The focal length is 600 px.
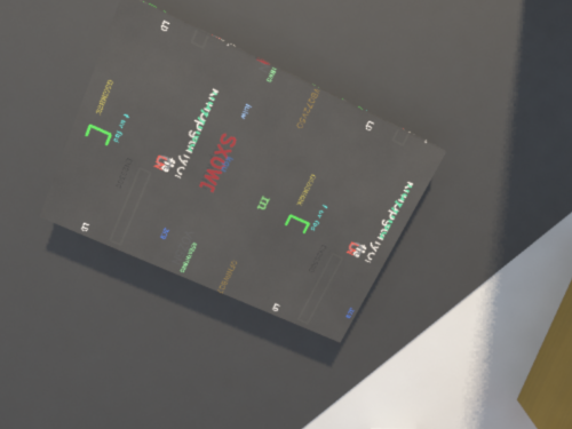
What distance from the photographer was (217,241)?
387 mm

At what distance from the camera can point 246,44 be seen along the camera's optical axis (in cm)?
38.0

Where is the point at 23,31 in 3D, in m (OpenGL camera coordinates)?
(-0.162, 0.113, -0.373)

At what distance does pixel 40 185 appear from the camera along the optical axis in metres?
0.400

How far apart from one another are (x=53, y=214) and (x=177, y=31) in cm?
13.8

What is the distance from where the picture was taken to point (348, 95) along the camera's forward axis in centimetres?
39.1

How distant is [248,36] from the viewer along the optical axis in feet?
1.243

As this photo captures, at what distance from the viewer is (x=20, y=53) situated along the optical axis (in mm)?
377

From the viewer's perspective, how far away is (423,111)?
15.58 inches

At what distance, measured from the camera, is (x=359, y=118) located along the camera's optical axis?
369mm

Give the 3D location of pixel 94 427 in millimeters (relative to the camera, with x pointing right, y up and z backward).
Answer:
(-146, -162, -453)
